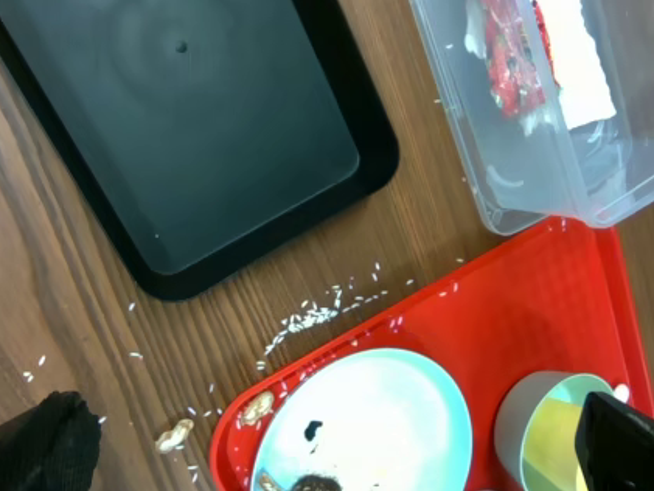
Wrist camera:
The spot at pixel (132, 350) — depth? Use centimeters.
32.3 centimeters, roughly.

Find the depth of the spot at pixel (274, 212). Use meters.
Its depth is about 0.349 meters.

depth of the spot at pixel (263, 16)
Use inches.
13.2 inches, roughly.

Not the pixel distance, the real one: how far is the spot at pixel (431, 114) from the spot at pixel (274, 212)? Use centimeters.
About 14.9 centimeters, straight-line.

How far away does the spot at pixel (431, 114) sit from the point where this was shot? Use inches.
It's 15.5 inches away.

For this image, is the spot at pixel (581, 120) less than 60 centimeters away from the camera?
Yes

